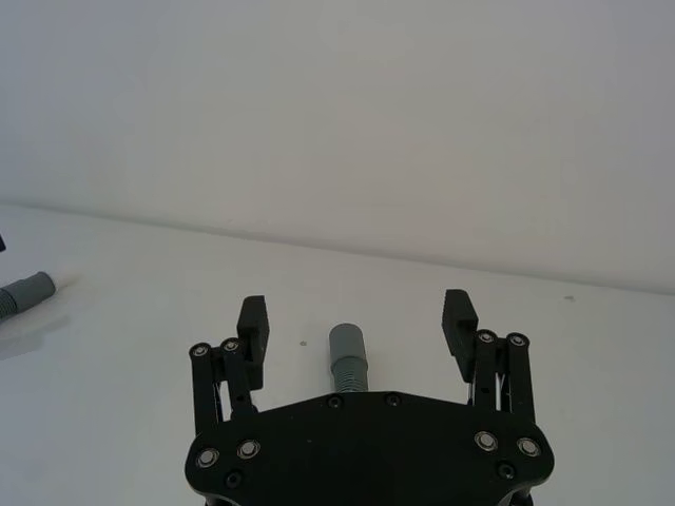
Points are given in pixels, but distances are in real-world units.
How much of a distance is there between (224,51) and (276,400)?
1.062 ft

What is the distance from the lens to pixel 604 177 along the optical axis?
377mm

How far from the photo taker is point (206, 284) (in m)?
0.411

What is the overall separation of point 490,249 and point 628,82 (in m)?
0.187

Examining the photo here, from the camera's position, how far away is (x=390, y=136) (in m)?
0.404

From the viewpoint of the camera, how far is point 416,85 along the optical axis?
37.5 centimetres

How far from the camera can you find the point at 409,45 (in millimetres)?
359

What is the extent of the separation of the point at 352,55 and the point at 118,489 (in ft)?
1.227

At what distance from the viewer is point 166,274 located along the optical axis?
1.388 feet

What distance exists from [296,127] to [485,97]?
182 millimetres

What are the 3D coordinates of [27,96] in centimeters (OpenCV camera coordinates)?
(-35.2, -17.7, 46.3)

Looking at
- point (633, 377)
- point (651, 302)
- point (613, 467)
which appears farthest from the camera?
point (651, 302)

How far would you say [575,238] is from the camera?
414mm

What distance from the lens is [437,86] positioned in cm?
37.1

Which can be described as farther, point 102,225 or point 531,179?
point 102,225

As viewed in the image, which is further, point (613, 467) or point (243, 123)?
point (243, 123)

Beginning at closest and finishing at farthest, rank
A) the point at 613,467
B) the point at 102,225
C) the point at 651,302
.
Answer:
the point at 613,467, the point at 651,302, the point at 102,225

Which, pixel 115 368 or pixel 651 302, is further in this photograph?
pixel 651 302

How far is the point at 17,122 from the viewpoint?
485 mm

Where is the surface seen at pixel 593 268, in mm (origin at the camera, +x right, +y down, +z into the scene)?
(262, 16, 424)

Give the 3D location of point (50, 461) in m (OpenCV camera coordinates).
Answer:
(-0.181, 0.131, 0.257)

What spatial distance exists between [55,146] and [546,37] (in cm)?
53.8

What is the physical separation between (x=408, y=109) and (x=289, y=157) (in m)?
0.134
